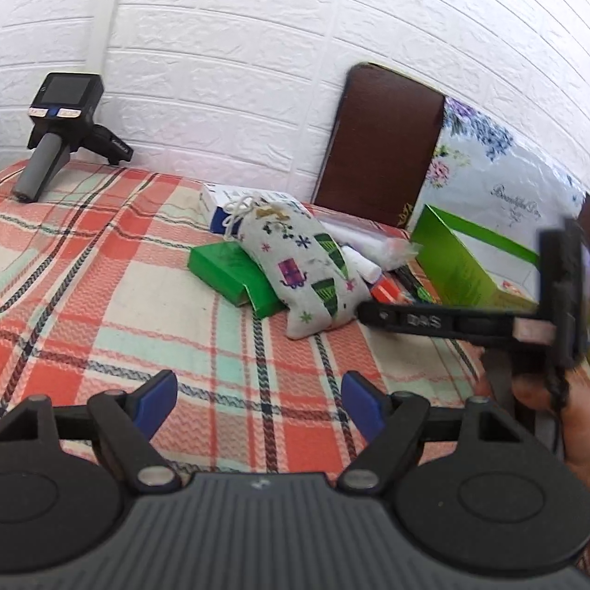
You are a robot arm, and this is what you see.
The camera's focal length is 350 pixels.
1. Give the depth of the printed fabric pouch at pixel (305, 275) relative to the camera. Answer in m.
0.256 metres
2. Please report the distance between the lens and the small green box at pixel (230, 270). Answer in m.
0.264 metres
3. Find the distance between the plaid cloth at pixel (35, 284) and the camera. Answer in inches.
9.0 inches
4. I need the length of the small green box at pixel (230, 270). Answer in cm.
8.3 centimetres
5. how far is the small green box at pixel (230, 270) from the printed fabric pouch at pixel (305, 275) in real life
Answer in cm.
5.6 centimetres
